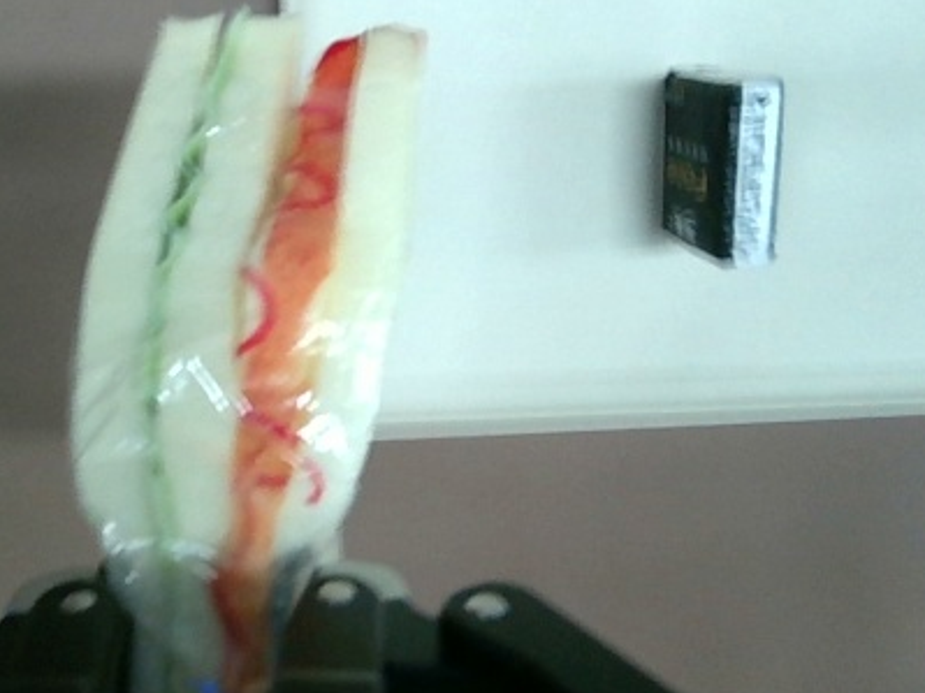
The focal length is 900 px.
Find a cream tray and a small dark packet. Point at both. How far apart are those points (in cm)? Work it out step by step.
Cream tray: at (515, 10), depth ≈ 38.0 cm
Small dark packet: at (722, 163), depth ≈ 34.9 cm
Offset across the image ≈ 10.0 cm
Depth offset = 38.0 - 34.9 = 3.1 cm
Straight-line distance = √(offset across the image² + depth offset²) = √(10.0² + 3.1²) = 10.5 cm
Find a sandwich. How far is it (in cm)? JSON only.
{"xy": [249, 355], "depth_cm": 12.9}
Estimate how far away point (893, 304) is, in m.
0.43
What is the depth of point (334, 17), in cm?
37.2
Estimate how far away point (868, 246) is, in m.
0.42
